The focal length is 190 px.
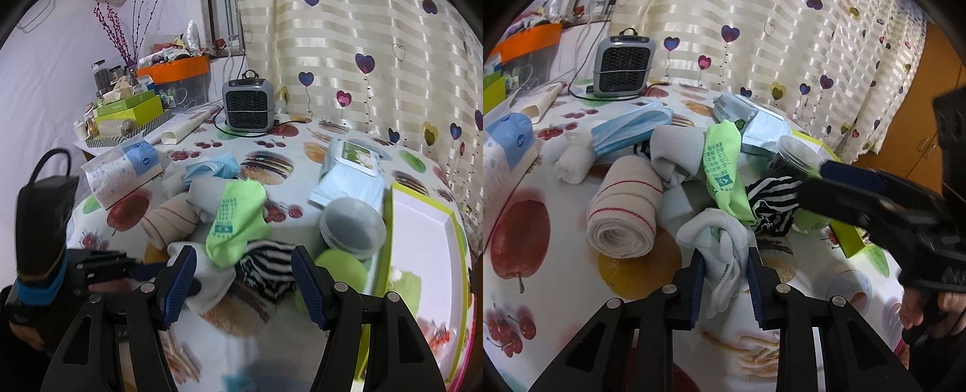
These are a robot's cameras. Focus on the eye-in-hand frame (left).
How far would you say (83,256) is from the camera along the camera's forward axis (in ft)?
0.436

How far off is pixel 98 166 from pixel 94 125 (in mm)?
562

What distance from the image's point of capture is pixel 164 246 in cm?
19.8

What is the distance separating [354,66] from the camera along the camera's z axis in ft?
1.284

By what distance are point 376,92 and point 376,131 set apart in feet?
0.421

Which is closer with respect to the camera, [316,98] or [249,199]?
[249,199]

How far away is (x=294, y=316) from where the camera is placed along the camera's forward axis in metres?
0.152

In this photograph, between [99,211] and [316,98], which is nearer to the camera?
[99,211]

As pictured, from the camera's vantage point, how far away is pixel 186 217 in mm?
214

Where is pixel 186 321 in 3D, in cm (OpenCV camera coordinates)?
(-5.5, 12.4, 15.5)

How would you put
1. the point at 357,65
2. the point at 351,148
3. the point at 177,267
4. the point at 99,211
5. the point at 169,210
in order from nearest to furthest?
the point at 177,267 < the point at 169,210 < the point at 351,148 < the point at 99,211 < the point at 357,65

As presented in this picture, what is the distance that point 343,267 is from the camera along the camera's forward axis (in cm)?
12.6

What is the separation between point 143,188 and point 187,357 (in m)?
0.288

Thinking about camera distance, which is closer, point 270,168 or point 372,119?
point 270,168

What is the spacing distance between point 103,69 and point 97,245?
1.060 meters

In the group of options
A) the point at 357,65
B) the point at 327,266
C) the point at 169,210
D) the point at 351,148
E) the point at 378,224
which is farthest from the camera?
the point at 357,65

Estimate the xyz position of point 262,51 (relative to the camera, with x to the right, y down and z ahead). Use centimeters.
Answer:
(6.2, -43.7, 45.4)

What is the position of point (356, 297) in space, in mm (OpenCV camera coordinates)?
(50, 43, 63)

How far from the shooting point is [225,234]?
0.186 m

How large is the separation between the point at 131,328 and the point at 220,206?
0.157 metres

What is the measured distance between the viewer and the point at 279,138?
42.3cm

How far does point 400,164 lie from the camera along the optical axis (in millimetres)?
332

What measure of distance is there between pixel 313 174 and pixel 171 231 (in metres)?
0.245
